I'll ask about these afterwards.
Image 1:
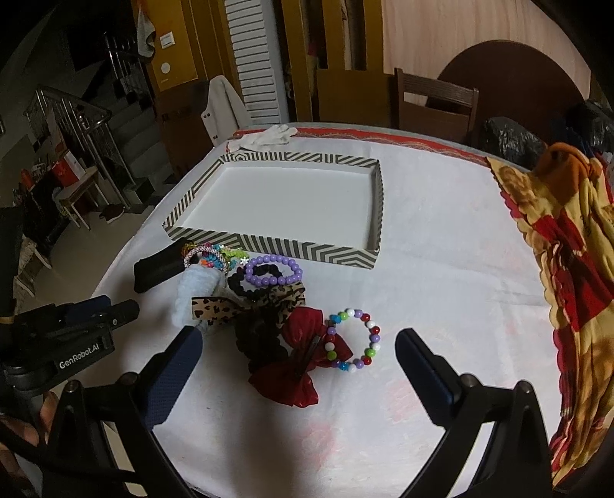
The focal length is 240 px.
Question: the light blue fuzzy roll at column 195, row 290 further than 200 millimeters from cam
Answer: yes

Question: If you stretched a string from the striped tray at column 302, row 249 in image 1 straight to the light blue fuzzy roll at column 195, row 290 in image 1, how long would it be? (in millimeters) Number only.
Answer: 138

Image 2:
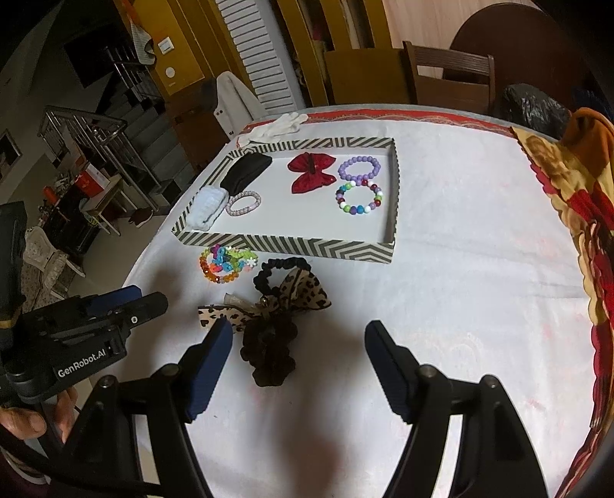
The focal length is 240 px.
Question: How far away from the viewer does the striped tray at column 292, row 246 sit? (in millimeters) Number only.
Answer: 273

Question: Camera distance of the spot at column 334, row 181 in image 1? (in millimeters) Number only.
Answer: 410

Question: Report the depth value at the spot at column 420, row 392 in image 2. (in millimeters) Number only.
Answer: 65

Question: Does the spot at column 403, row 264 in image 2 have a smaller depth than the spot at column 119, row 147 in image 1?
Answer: yes

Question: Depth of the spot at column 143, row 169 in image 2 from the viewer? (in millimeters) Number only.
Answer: 1834

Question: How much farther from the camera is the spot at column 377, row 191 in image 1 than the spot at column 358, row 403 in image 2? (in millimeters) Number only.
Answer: 184

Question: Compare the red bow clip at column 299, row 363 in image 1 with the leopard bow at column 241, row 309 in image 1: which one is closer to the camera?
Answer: red bow clip

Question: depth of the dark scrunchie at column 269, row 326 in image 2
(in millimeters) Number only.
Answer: 230

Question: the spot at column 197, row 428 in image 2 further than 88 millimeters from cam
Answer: yes

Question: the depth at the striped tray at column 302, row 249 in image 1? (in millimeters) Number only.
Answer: 290

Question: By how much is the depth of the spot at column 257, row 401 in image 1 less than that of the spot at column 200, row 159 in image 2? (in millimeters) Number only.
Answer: 908

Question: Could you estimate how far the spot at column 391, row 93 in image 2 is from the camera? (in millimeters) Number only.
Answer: 739

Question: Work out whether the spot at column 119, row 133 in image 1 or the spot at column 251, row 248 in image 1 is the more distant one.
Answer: spot at column 119, row 133 in image 1

